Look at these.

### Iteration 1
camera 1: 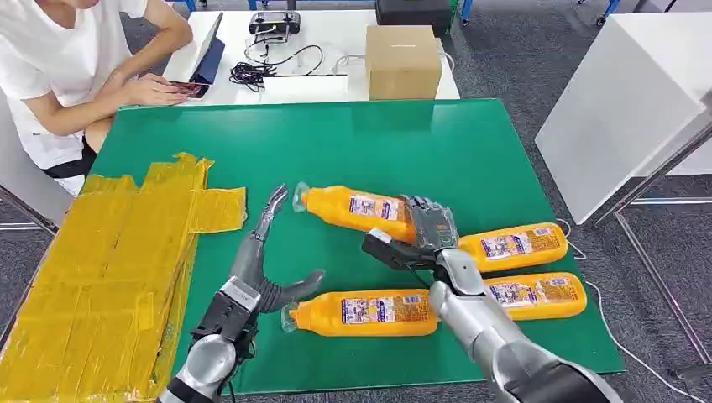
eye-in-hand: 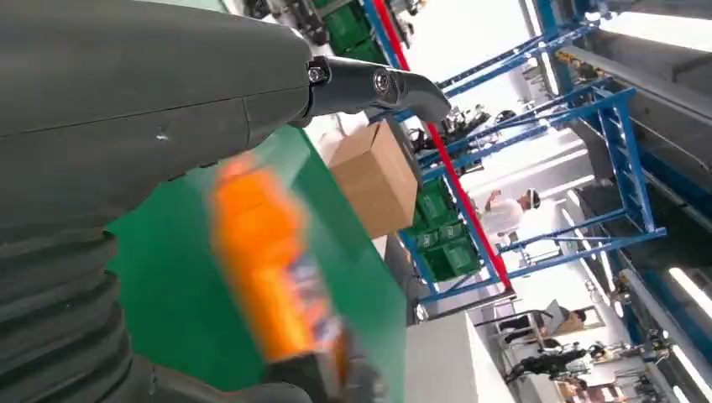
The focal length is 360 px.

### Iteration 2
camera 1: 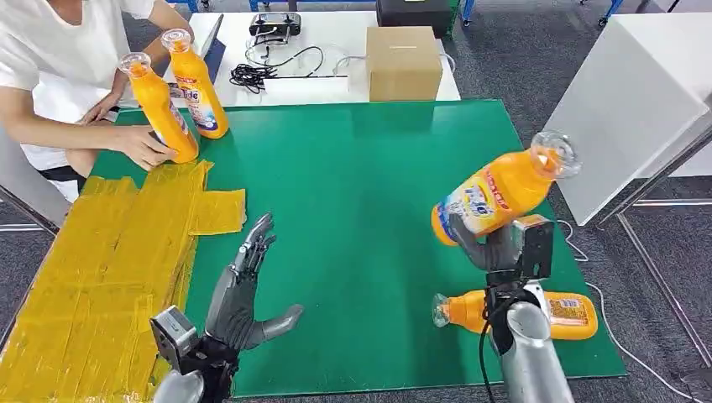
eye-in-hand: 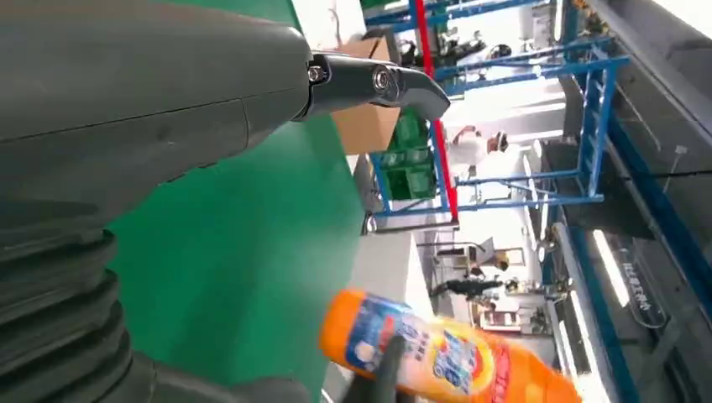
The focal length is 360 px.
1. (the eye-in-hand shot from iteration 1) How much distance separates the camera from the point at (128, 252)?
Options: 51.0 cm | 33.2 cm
33.2 cm
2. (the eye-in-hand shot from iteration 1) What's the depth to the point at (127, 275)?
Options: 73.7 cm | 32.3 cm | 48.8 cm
32.3 cm
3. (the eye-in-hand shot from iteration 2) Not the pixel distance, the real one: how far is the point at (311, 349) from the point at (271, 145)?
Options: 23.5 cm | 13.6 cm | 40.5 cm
40.5 cm
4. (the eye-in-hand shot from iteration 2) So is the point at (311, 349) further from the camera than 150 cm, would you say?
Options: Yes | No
No
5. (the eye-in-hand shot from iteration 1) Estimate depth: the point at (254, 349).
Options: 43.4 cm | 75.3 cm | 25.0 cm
43.4 cm
